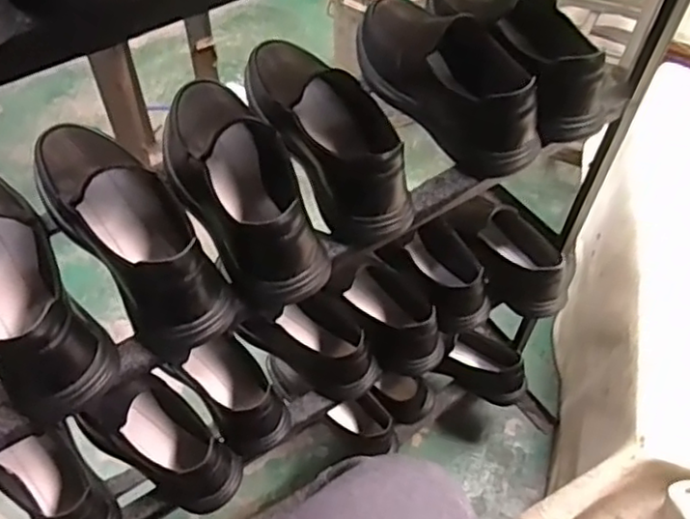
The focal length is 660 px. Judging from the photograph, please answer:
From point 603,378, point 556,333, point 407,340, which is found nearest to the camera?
point 407,340

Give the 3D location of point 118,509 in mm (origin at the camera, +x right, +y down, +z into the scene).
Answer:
(-256, 283, 737)

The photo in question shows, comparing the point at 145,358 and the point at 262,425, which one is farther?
the point at 262,425

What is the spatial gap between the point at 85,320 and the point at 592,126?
0.520 meters

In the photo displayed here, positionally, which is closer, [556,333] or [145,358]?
[145,358]

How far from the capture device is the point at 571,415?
3.642 ft

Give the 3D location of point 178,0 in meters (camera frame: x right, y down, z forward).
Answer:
(-0.086, -0.133, 0.342)

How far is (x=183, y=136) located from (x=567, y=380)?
888 millimetres

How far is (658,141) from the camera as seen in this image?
1.528 meters

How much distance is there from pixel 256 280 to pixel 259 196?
0.099 m

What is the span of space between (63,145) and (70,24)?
33.3 cm

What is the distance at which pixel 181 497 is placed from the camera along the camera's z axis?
2.428ft

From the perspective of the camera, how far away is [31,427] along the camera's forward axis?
508mm

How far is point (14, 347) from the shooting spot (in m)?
0.455

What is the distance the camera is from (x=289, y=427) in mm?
805

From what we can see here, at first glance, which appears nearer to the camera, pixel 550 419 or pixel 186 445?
pixel 186 445

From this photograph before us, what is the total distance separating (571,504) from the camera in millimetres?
900

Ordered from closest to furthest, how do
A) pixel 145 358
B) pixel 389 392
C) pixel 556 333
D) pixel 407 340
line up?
pixel 145 358 → pixel 407 340 → pixel 389 392 → pixel 556 333

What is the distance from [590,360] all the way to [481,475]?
0.282m

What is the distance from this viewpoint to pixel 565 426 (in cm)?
115.2

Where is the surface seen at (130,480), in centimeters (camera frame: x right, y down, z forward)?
(-35.1, 36.2, 106.8)

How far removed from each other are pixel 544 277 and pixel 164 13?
645 millimetres

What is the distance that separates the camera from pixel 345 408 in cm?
111.0
